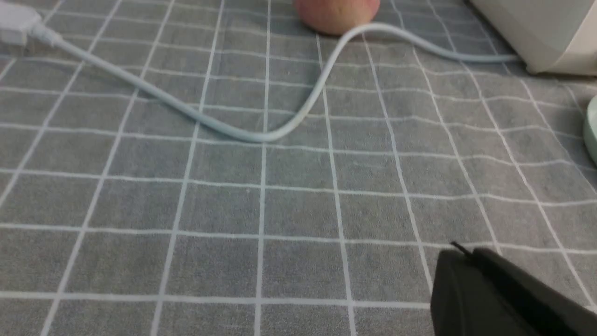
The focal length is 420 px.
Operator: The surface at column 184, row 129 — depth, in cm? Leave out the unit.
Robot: 27.9
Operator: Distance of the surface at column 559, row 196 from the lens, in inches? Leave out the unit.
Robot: 12.2
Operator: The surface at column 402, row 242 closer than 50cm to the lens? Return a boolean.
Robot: true
